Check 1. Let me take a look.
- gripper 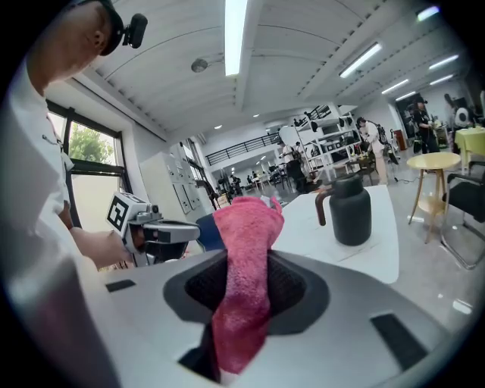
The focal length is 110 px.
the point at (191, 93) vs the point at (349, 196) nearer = point at (349, 196)
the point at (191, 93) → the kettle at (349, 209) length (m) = 2.61
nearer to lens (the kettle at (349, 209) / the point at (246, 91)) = kettle at (349, 209)
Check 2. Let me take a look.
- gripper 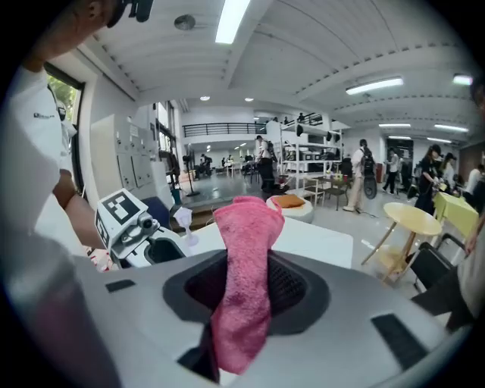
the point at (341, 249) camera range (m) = 0.38
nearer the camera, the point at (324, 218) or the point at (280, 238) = point at (280, 238)
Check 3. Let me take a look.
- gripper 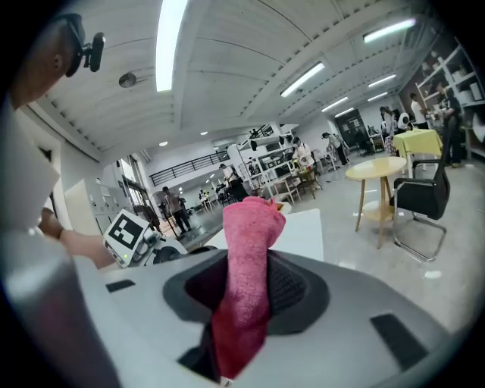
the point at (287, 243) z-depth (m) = 0.43
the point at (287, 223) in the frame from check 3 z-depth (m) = 0.58
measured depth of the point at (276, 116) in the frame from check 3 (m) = 4.12
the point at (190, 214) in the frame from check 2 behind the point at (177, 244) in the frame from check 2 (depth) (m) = 0.29
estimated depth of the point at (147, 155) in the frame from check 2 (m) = 1.50
